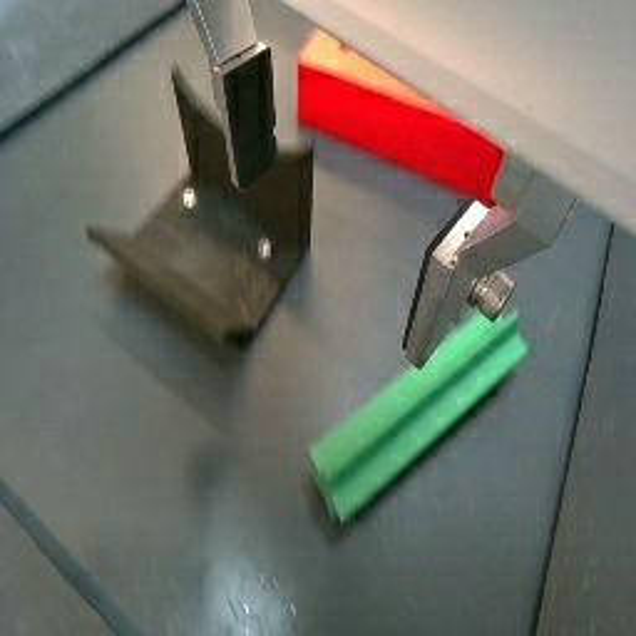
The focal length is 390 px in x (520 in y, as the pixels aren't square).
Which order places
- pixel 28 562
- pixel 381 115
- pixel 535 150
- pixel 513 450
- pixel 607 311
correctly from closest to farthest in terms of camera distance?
1. pixel 535 150
2. pixel 28 562
3. pixel 513 450
4. pixel 607 311
5. pixel 381 115

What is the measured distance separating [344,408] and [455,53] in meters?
0.203

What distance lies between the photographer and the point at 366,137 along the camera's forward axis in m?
0.355

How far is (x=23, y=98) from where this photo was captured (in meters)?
0.360

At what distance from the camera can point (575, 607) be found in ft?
0.630

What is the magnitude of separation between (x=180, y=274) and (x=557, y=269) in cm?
29.6

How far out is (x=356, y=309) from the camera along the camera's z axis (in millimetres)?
288

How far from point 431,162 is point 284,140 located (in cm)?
13.6

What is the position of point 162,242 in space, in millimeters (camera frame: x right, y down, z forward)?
(-115, -44, 300)

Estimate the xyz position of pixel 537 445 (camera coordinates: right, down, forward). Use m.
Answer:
(0.146, 0.062, 0.247)

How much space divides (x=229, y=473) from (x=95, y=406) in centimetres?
9.5

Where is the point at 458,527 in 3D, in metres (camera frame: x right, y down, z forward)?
(0.086, 0.092, 0.225)

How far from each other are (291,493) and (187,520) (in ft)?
0.200

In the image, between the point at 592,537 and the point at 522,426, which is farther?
the point at 522,426

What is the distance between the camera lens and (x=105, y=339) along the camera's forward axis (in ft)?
0.886

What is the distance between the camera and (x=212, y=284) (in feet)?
0.933

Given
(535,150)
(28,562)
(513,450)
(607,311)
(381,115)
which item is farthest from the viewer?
(381,115)

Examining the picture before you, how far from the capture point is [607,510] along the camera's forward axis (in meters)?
0.207

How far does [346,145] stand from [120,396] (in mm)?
253

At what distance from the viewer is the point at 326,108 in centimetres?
35.5

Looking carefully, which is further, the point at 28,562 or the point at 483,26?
the point at 28,562

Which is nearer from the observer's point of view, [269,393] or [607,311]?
[269,393]

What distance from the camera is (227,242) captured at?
0.991ft
